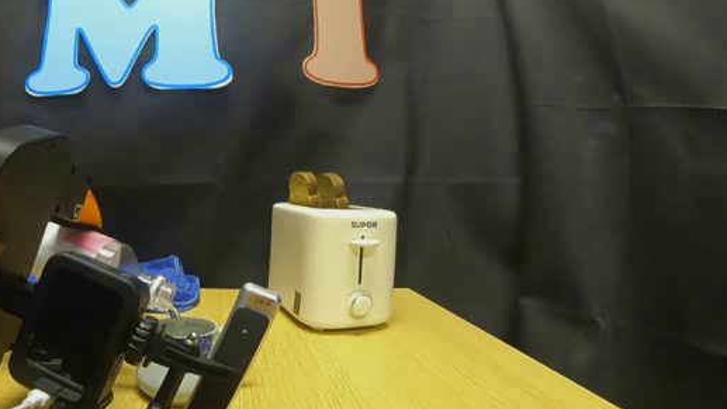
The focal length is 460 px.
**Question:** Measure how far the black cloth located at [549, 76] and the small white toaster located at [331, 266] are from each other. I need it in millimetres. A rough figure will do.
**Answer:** About 583 mm

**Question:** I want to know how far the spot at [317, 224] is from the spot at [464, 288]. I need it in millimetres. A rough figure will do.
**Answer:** About 414 mm

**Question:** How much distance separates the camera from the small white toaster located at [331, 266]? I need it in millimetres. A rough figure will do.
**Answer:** About 538 mm

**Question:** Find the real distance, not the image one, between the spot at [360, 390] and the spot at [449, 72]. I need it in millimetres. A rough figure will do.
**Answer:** About 699 mm

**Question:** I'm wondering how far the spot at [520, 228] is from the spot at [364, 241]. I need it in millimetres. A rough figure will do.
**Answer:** About 396 mm

